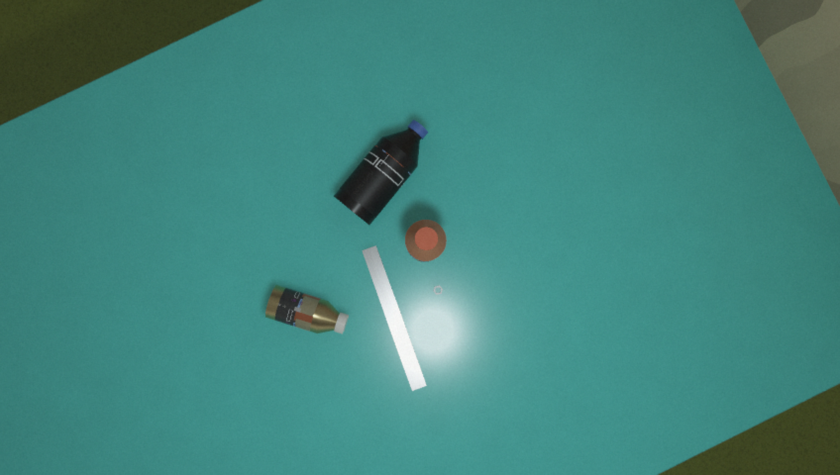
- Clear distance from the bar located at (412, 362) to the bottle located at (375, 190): 35 mm
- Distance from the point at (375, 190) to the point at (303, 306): 200 mm
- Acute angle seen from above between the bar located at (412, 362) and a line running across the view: 70°
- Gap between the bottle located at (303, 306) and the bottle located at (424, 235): 128 mm
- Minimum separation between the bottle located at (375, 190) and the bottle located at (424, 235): 51 mm
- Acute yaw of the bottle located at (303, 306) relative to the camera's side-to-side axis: 17°
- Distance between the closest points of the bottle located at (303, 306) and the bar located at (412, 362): 52 mm
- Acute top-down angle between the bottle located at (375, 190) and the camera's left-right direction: 51°
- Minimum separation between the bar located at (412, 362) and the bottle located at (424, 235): 42 mm
